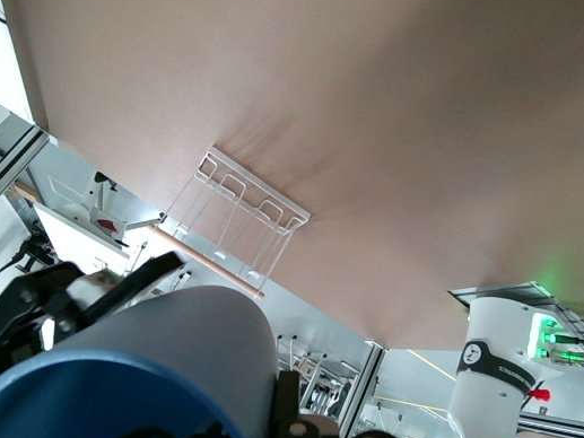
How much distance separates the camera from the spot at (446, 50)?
42.0 cm
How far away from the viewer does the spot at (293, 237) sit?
96.2 cm
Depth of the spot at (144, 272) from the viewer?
29.4 cm
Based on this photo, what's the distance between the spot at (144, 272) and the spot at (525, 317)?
67.6 cm
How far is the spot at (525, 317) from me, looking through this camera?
72.8 cm
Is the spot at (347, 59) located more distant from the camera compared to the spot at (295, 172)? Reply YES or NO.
NO
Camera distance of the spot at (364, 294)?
105.9 cm
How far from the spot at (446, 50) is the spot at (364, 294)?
72.7 cm
